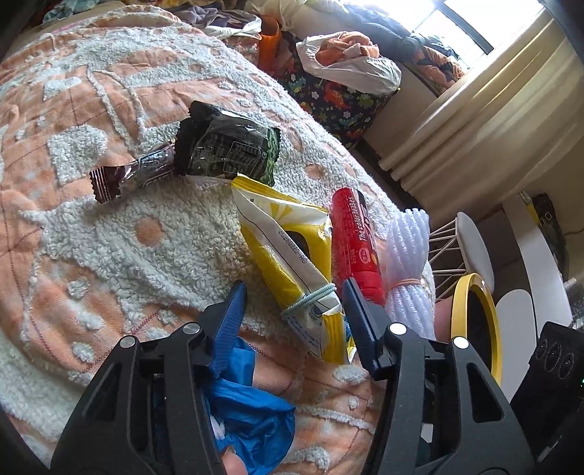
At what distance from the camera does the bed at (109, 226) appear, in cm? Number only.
8.9
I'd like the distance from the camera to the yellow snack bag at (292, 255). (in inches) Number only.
4.4
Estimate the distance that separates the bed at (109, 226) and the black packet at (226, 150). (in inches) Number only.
3.2
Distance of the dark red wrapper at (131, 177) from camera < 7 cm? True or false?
false
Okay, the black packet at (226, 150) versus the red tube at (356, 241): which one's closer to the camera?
black packet
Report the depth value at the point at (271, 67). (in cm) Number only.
115.7
